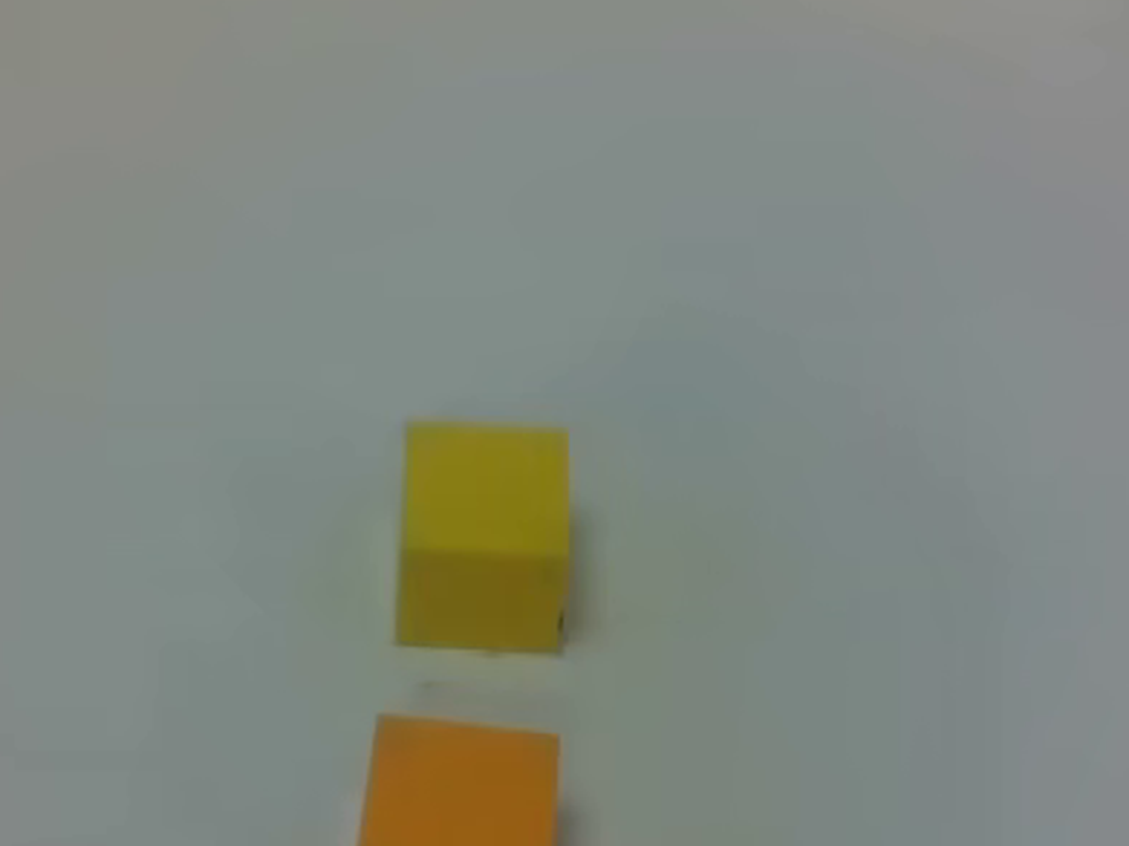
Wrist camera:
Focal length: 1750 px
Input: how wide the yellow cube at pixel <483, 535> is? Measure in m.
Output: 0.040 meters
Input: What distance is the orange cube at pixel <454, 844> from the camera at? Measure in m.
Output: 0.363 meters
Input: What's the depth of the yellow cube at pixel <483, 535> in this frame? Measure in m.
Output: 0.415 meters
